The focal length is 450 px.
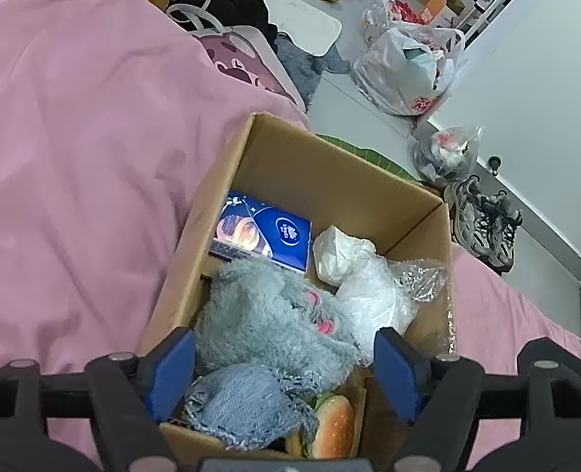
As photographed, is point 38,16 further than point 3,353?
Yes

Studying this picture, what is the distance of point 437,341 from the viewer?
255 millimetres

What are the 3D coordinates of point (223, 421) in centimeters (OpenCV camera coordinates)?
(-2.6, 7.4, 16.8)

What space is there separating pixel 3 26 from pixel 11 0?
38 millimetres

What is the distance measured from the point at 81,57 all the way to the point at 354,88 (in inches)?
43.75

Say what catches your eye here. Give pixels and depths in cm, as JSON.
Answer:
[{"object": "cardboard box", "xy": [418, 195], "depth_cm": 30.7}, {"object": "burger toy", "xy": [336, 425], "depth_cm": 23.2}, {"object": "denim toy", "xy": [239, 404], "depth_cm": 17.6}, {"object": "grey plush", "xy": [272, 316], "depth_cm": 22.7}]

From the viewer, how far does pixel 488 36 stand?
120.4cm

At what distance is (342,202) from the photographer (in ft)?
1.055

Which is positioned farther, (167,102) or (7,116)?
(167,102)

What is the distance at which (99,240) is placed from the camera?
27.7 cm

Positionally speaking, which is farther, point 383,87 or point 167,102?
point 383,87

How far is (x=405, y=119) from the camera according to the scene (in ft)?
4.508

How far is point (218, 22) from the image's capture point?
999 millimetres

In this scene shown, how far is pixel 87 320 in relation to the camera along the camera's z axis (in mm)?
248

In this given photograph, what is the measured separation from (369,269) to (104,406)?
23.5 centimetres

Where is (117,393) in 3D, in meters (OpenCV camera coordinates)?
(-0.035, 0.032, 0.083)

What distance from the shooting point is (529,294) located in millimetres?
1277

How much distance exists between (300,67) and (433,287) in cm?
110.8
